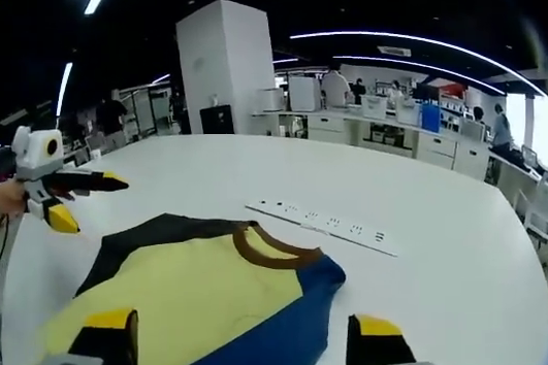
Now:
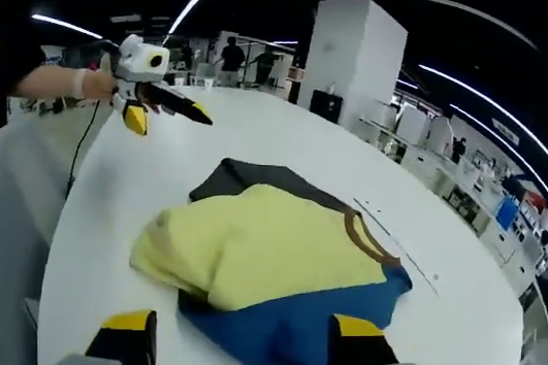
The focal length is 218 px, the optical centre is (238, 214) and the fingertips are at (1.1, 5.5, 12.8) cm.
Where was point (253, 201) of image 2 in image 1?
[131, 274]
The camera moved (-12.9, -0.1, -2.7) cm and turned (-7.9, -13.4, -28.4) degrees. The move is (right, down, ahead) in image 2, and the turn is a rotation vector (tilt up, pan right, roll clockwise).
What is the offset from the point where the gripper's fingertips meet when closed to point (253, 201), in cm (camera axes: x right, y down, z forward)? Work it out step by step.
Match in image 1: (131, 274)
Lens distortion: too large to triangulate
Estimated depth ≈ 31.7 cm
Right of the camera = (x - centre x) * depth / focal length = (253 - 238) * 31.7 / 218 = 2.2 cm
Down from the camera = (y - centre y) * depth / focal length = (201 - 214) * 31.7 / 218 = -1.9 cm
From the fingertips = (right, down, depth) - fingertips = (2.2, -1.9, 31.7) - (1.1, 5.5, 12.8) = (1.1, -7.4, 18.9) cm
Would closing now pinch that exact spot? no
